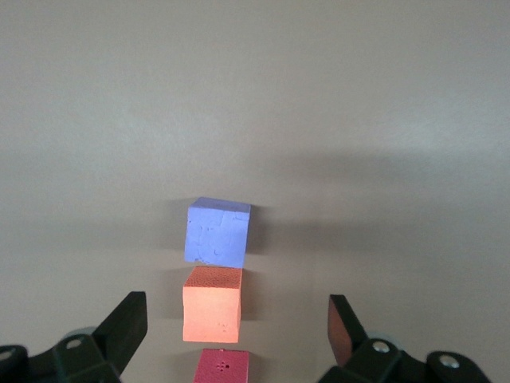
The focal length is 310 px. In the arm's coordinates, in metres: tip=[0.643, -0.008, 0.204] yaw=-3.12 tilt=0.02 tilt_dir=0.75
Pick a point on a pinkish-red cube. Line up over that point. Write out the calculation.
Pinkish-red cube: at (221, 366)
Spot straight below the gripper: (251, 229)
Gap right in the picture ≈ -0.039 m
Gap up in the picture ≈ -0.161 m
Picture right, in the arm's axes = (cos(yaw), sin(yaw)) = (cos(-3.12), sin(-3.12)) = (-1.000, -0.022)
Picture up, in the arm's axes = (-sin(yaw), cos(yaw)) = (0.022, -1.000)
Move = gap right × picture right + gap up × picture up = -0.039 × (-1.000, -0.022) + (-0.161) × (0.022, -1.000) = (0.035, 0.162) m
New position = tip + move = (0.643, -0.008) + (0.035, 0.162) = (0.678, 0.154) m
Length of the move = √(0.035² + 0.162²) = 0.166 m
Lined up before moving (within 0.02 m)? 0.166 ≥ 0.02, so no
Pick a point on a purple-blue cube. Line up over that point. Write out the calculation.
Purple-blue cube: at (217, 231)
Spot straight below the gripper: (251, 229)
Gap right in the picture ≈ -0.033 m
Gap up in the picture ≈ 0.011 m
Picture right, in the arm's axes = (cos(yaw), sin(yaw)) = (cos(-3.12), sin(-3.12)) = (-1.000, -0.022)
Picture up, in the arm's axes = (-sin(yaw), cos(yaw)) = (0.022, -1.000)
Move = gap right × picture right + gap up × picture up = -0.033 × (-1.000, -0.022) + 0.011 × (0.022, -1.000) = (0.033, -0.010) m
New position = tip + move = (0.643, -0.008) + (0.033, -0.010) = (0.676, -0.018) m
Length of the move = √(0.033² + (-0.010)²) = 0.034 m
Lined up before moving (within 0.02 m)? 0.034 ≥ 0.02, so no
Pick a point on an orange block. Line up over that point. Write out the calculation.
Orange block: at (213, 303)
Spot straight below the gripper: (251, 229)
Gap right in the picture ≈ -0.039 m
Gap up in the picture ≈ -0.066 m
Picture right, in the arm's axes = (cos(yaw), sin(yaw)) = (cos(-3.12), sin(-3.12)) = (-1.000, -0.022)
Picture up, in the arm's axes = (-sin(yaw), cos(yaw)) = (0.022, -1.000)
Move = gap right × picture right + gap up × picture up = -0.039 × (-1.000, -0.022) + (-0.066) × (0.022, -1.000) = (0.038, 0.067) m
New position = tip + move = (0.643, -0.008) + (0.038, 0.067) = (0.681, 0.059) m
Length of the move = √(0.038² + 0.067²) = 0.077 m
Lined up before moving (within 0.02 m)? 0.077 ≥ 0.02, so no
